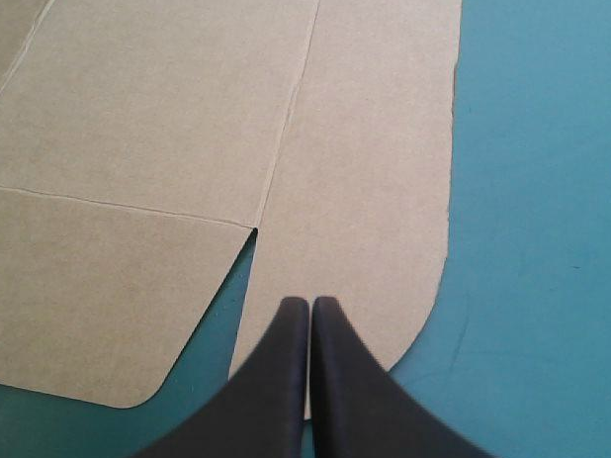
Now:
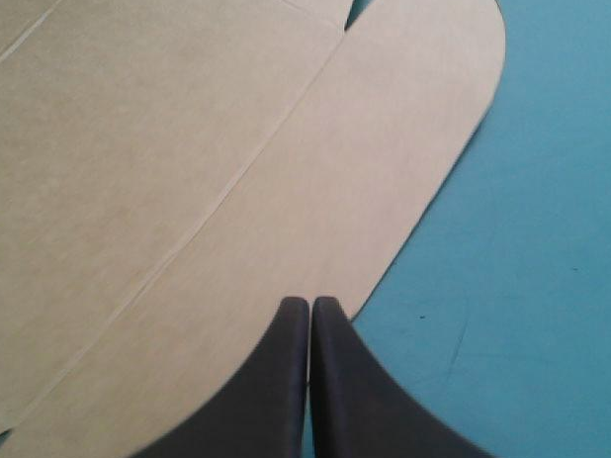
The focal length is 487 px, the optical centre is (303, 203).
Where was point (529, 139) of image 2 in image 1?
[529, 139]
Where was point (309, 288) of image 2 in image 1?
[311, 286]
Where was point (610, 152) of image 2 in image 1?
[610, 151]
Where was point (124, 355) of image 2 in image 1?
[126, 354]
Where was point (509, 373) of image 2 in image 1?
[510, 371]
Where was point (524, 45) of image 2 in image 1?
[524, 45]
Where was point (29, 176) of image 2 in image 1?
[31, 176]
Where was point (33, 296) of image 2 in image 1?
[35, 295]
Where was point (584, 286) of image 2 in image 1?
[585, 284]
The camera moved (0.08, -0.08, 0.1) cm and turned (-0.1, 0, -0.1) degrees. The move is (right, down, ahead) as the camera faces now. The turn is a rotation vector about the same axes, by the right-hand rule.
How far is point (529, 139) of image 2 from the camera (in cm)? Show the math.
Same point in image 1: (529, 139)
Lens distortion: small
With the camera's turn undone = (529, 139) rotated by (0.1, 0, 0.1) degrees = (529, 139)
Shift in x = 529 - 529 = 0 px, too small to triangulate
Depth by eye ≈ 27.0 cm
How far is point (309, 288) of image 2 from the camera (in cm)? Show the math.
Same point in image 1: (311, 286)
Lens distortion: small
With the camera's turn undone = (311, 286) rotated by (0.1, 0, 0.1) degrees = (311, 285)
Shift in y = 285 - 288 = -3 px, too small to triangulate
Depth by eye ≈ 23.5 cm
